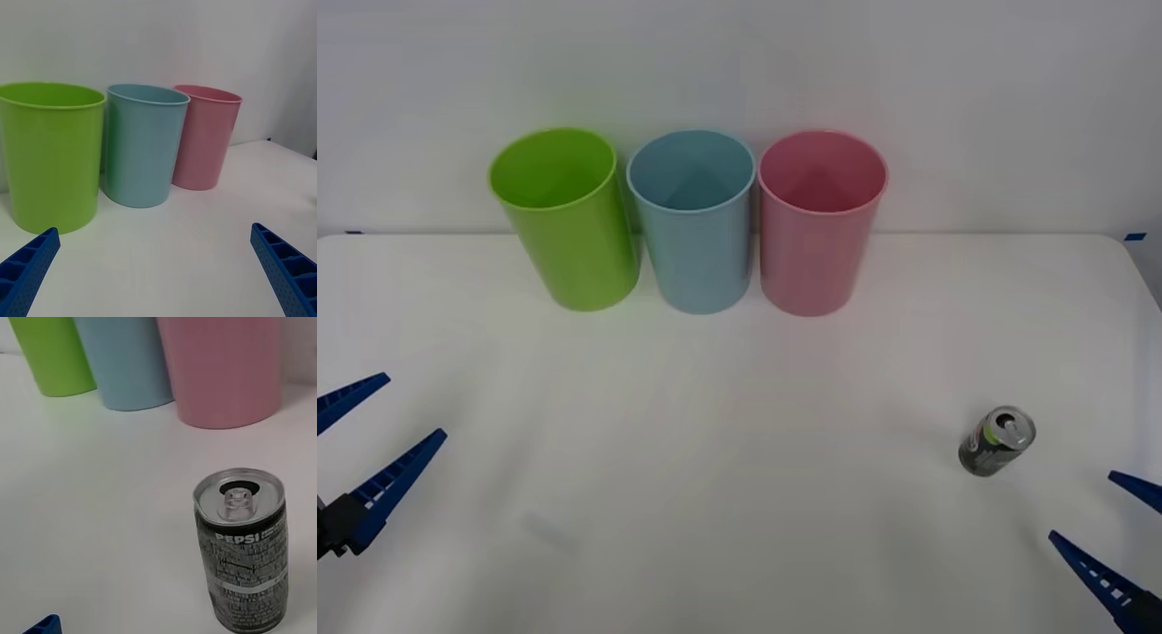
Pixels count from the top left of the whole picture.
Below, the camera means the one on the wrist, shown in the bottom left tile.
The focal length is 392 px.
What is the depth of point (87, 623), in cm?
29.0
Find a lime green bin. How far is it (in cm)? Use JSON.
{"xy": [39, 321], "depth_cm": 60.7}
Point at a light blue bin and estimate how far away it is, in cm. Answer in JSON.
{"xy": [114, 320], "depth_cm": 50.8}
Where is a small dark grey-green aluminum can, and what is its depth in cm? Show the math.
Pixel: (243, 563)
Opposite edges: (201, 554), (288, 548)
Size in pixels = √((288 − 201)² + (554 − 548)²) = 87 px
Physical size ≈ 5.2 cm
Depth = focal length × physical size ÷ size in pixels = 392 × 5.2 ÷ 87 = 23.4 cm
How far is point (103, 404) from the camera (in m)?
0.618
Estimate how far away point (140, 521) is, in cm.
37.7
